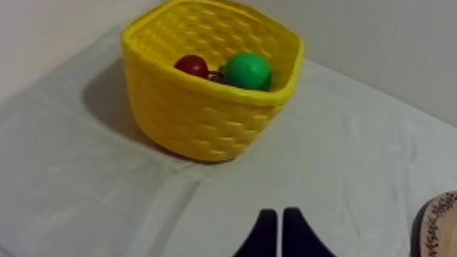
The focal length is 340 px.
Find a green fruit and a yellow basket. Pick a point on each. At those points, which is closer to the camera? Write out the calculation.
Green fruit: pixel (246, 69), depth: about 42.4 cm
Yellow basket: pixel (201, 116), depth: about 30.4 cm
Compare the depths: 30.4 < 42.4
Closer to the camera: yellow basket
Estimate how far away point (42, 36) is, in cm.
35.5
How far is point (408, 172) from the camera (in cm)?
47.2
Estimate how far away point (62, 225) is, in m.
0.25
